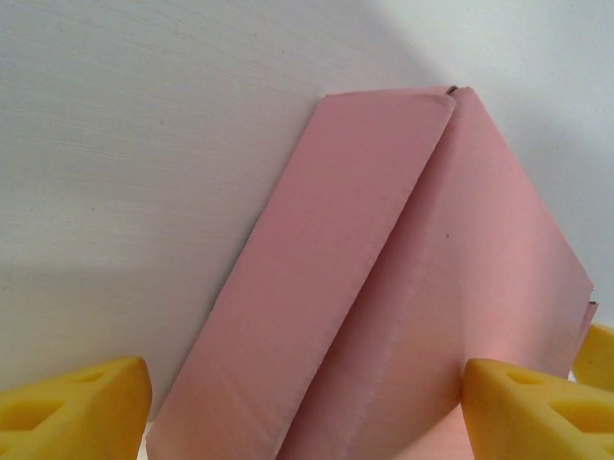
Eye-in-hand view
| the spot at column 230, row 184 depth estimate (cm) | 10.0 |
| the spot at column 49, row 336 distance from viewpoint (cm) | 8.4 |
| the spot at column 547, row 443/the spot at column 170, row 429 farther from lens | spot at column 170, row 429 |
